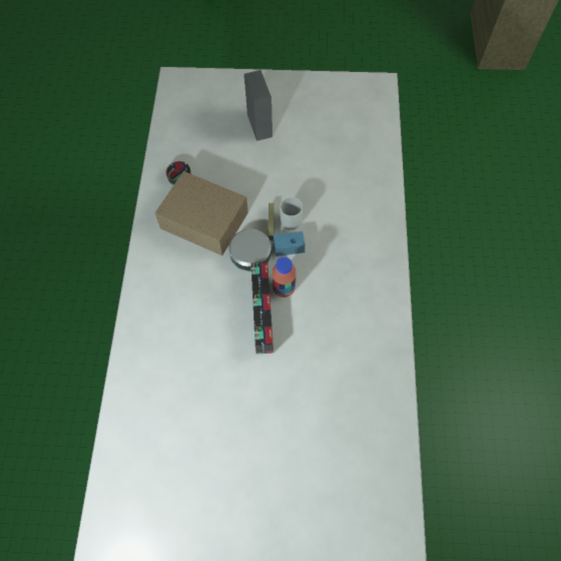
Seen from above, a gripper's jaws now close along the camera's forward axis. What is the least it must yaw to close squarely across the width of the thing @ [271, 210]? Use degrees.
90
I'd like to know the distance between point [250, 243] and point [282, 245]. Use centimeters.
6.2
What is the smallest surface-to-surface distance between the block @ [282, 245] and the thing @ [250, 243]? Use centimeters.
0.8
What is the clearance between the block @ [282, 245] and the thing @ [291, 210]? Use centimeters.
2.3
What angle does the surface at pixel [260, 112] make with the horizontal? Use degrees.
90
